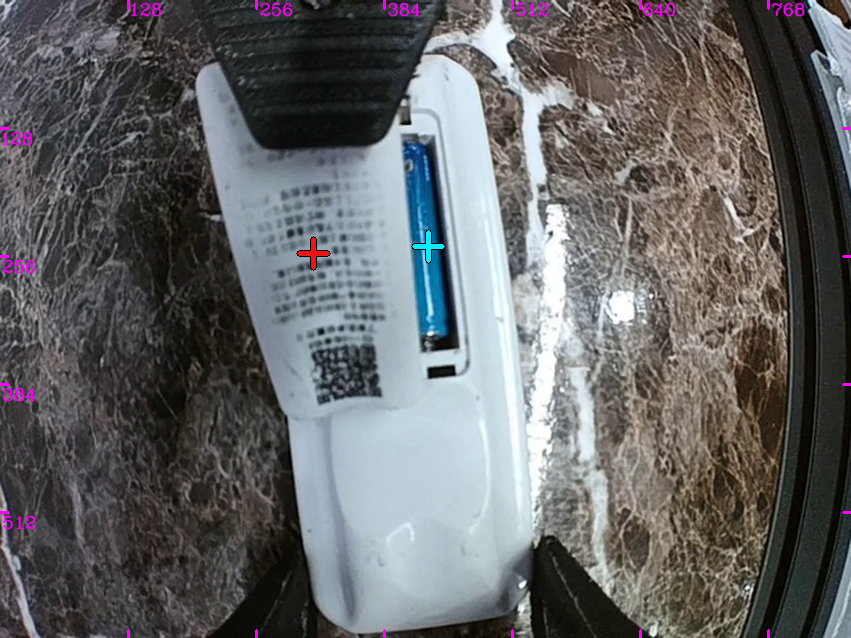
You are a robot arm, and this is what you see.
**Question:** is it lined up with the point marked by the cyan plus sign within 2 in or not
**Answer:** No

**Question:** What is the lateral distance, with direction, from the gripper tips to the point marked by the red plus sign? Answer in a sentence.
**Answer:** The left/right gap between the gripper fingers and the point marked by the red plus sign measures 0.6 in to the left.

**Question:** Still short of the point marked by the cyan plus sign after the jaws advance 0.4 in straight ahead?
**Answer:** Yes

